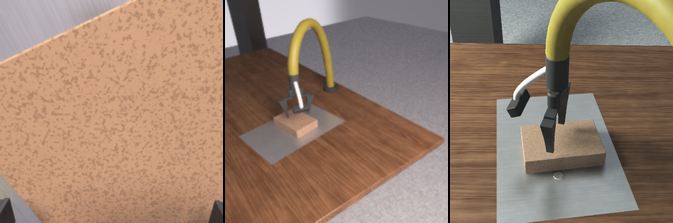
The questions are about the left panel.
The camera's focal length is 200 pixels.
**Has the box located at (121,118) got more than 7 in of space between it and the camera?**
no

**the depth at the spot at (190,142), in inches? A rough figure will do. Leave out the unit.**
4

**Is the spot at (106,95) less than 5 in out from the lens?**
yes

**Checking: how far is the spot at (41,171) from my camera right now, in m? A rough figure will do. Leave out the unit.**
0.10

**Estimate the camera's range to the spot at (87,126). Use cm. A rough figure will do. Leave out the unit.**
9

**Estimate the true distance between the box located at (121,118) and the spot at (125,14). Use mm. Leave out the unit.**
41

